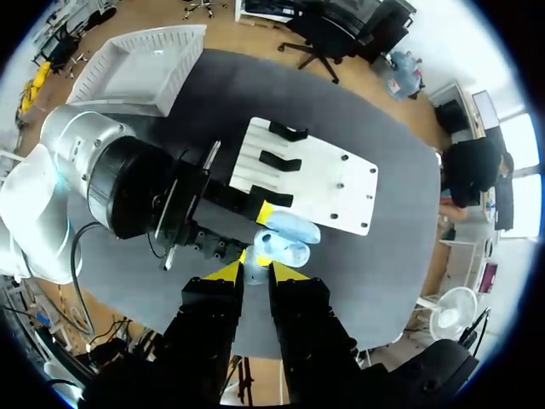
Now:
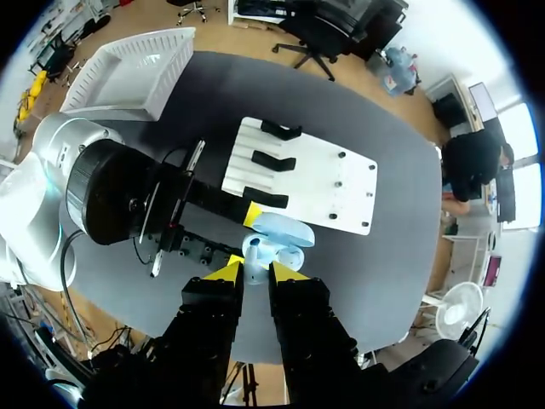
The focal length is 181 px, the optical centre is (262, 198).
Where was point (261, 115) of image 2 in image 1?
[268, 116]
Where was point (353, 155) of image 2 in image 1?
[356, 158]
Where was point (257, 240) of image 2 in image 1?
[269, 236]
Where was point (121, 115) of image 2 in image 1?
[129, 109]
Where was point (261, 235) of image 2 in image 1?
[272, 231]
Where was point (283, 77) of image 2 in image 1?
[289, 78]
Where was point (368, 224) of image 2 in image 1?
[367, 225]
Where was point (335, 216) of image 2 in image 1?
[336, 216]
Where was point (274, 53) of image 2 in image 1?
[280, 51]
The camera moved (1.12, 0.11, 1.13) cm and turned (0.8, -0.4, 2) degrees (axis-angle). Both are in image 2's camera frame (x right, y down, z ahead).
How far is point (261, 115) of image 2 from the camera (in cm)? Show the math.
Match in image 1: (268, 116)
Lens distortion: too large to triangulate
Depth by eye ≈ 31.7 cm
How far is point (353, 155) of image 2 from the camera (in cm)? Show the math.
Match in image 1: (356, 158)
Lens distortion: too large to triangulate
Depth by eye ≈ 32.8 cm
